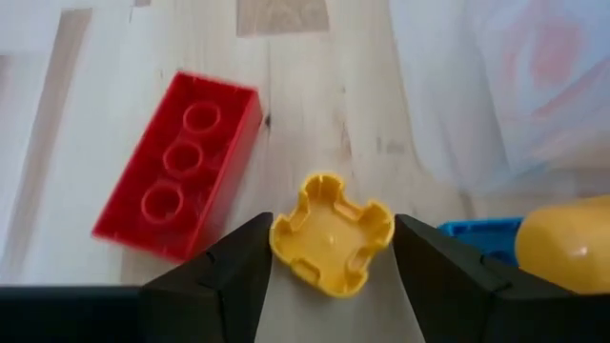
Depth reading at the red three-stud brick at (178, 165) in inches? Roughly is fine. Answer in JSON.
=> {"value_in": 4}
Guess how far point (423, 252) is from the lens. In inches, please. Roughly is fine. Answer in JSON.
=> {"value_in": 3}
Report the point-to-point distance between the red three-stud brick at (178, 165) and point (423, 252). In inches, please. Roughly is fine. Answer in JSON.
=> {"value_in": 3}
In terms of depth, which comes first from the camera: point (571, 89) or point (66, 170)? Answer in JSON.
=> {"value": "point (571, 89)"}
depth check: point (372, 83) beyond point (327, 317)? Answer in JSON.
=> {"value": true}
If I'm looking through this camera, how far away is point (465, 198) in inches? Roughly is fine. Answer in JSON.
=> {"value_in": 5}
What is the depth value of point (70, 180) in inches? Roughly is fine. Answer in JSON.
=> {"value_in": 5}
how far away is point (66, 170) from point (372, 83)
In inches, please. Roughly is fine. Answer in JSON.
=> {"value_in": 5}
